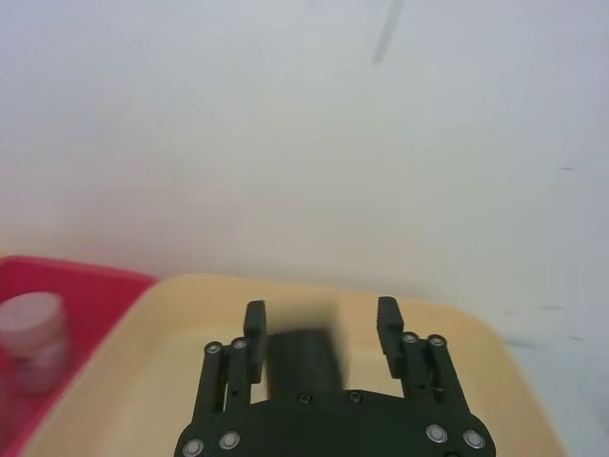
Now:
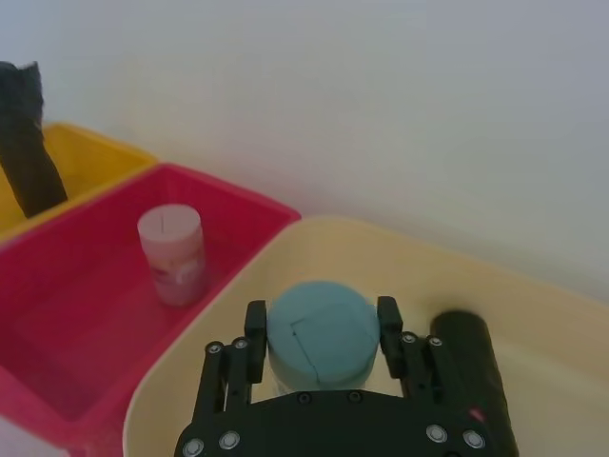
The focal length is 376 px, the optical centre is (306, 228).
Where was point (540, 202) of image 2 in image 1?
[388, 224]
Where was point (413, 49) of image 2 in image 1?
[281, 123]
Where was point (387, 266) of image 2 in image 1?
[287, 291]
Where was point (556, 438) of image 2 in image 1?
hidden
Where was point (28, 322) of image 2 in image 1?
out of view
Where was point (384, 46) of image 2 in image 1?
[259, 121]
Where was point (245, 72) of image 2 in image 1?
[142, 146]
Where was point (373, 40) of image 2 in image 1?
[250, 117]
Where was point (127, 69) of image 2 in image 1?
[17, 149]
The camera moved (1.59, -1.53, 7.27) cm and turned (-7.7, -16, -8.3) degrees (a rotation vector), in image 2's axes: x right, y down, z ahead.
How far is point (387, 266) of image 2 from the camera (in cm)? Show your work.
In image 1: (287, 291)
Lens distortion: small
Corrected for the turn = (287, 291) rotated by (7.7, 16, 8.3) degrees = (387, 245)
Disparity in y = 245 - 266 = -21 px
Pixels from centre = 245 - 228 = 17 px
Depth = (focal length * move down - pixels from centre * move ahead) / disparity = (376 * (-1.53) - 17 * 7.27) / (-21) = (-575.28 - 123.59) / (-21) = -698.87 / (-21) = 33.3 cm
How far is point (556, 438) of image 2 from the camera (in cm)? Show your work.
In image 1: hidden, so can't triangulate
Depth by eye: about 27.9 cm
